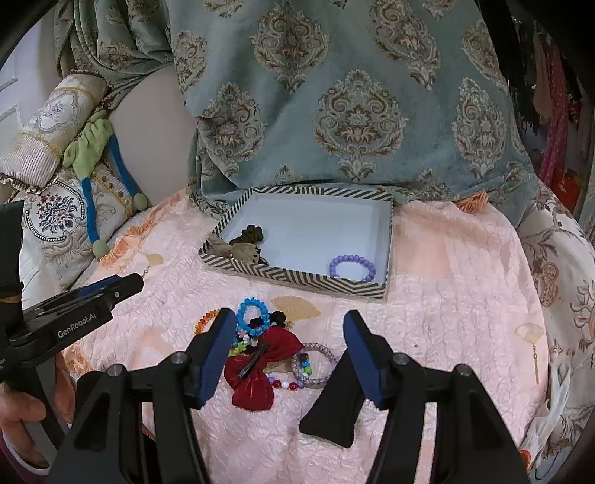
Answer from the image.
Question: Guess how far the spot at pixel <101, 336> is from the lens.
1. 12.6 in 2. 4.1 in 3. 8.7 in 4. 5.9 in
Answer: 1

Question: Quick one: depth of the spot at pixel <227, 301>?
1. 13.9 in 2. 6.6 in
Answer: 1

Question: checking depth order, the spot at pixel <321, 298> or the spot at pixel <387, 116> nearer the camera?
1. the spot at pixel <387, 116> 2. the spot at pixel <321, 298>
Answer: 2

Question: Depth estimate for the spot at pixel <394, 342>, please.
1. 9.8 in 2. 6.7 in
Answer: 1

